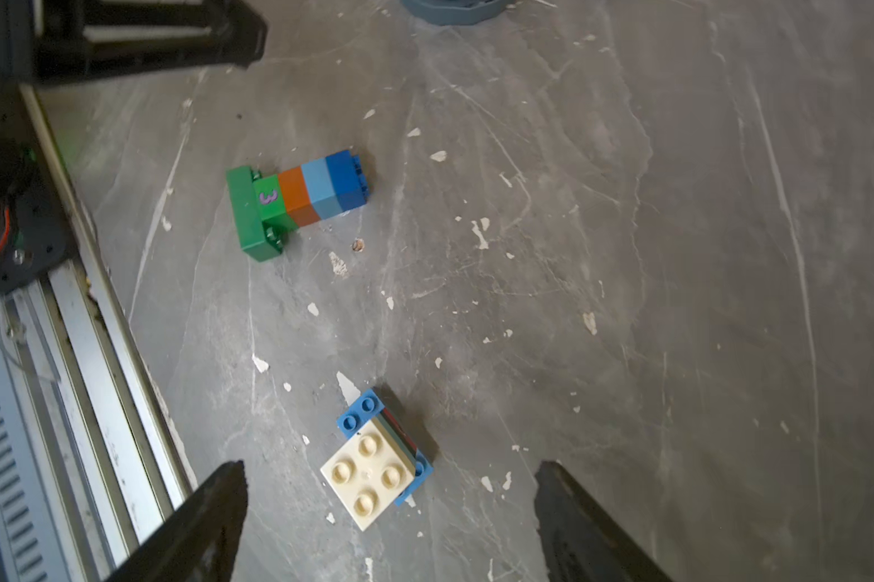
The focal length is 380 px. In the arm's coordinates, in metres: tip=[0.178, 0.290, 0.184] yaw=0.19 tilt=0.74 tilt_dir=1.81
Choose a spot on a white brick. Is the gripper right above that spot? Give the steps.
White brick: pixel (369, 474)
Where the gripper would land: (393, 437)
Gap right in the image ≈ -0.011 m
Gap up in the image ≈ -0.015 m
Image right, in the arm's axes = (cos(yaw), sin(yaw)) = (cos(0.19), sin(0.19)) = (0.982, 0.189)
Image up, in the arm's axes = (-sin(yaw), cos(yaw)) = (-0.189, 0.982)
Move = gap right · image right + gap up · image up = -0.011 · (0.982, 0.189) + (-0.015) · (-0.189, 0.982) = (-0.008, -0.017) m
Target = tip + move = (0.178, 0.290) + (-0.008, -0.017) = (0.170, 0.273) m
Length of the move = √((-0.008)² + (-0.017)²) = 0.019 m
Lined up (within 0.02 m)? 0.019 < 0.02, so yes
